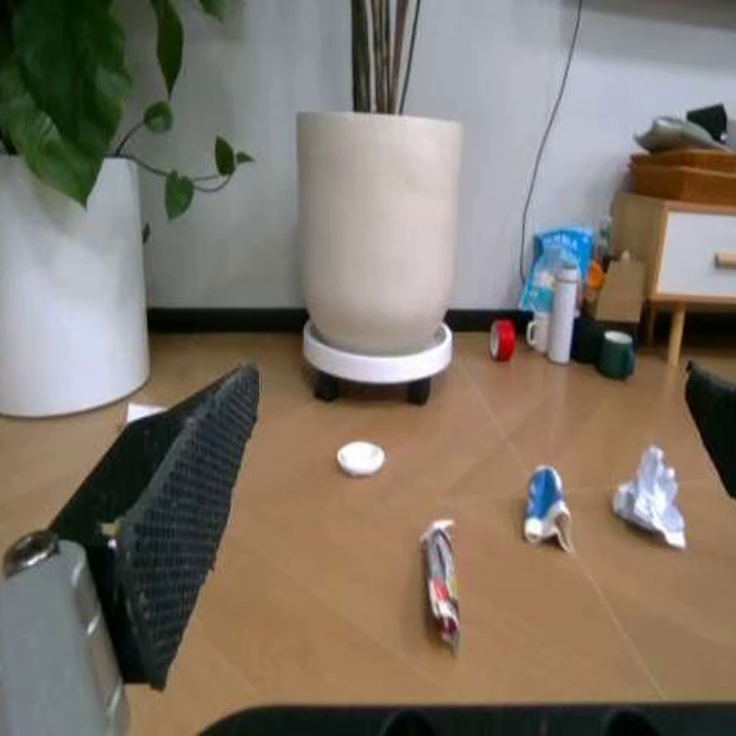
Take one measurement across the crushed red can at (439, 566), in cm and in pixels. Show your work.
Real size ≈ 16.5 cm
Edges: (436, 522), (445, 641)
Size in pixels = √((445 - 436)² + (641 - 522)²) = 119 px
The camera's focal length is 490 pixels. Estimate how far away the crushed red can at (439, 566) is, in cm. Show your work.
Distance = focal length × real size / size in pixels = 490 × 16.5 / 119 = 67.9 cm
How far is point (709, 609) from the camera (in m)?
0.733
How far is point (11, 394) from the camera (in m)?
1.048
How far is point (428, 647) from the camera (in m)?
0.648
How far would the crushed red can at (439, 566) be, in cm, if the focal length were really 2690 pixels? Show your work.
Distance = focal length × real size / size in pixels = 2690 × 16.5 / 119 = 373.0 cm
